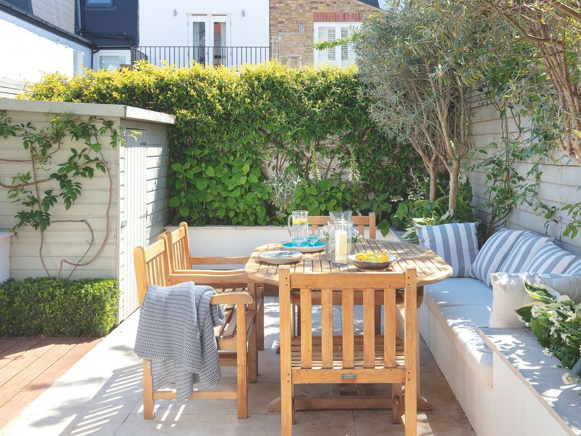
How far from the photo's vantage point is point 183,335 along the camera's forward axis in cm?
311

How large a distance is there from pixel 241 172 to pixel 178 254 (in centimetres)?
269

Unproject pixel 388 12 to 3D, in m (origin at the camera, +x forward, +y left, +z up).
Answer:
(5.63, -0.90, 1.88)

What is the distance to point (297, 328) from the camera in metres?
4.74

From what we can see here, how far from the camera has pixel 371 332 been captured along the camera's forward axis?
2.71 meters

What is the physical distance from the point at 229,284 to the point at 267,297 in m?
1.97

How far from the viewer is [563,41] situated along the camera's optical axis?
2.44 metres

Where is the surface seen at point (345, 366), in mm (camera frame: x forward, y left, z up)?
(2756, -245, -660)

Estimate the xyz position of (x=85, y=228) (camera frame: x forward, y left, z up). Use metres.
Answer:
(4.94, 1.61, -0.08)

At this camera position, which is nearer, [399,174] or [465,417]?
[465,417]

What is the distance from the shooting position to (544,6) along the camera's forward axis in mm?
2291

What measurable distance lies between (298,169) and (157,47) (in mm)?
7327

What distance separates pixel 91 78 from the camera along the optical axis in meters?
6.54

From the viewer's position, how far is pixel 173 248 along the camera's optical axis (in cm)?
403

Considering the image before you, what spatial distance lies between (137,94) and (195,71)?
64cm

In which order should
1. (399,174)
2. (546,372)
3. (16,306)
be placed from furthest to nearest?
(399,174) → (16,306) → (546,372)

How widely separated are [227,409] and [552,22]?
256 cm

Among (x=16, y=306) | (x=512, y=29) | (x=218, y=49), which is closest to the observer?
(x=512, y=29)

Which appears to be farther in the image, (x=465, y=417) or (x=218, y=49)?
(x=218, y=49)

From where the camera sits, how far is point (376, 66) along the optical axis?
574 centimetres

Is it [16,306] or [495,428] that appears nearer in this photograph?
[495,428]

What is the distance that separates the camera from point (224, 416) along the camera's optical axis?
3387 millimetres

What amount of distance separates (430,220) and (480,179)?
842mm
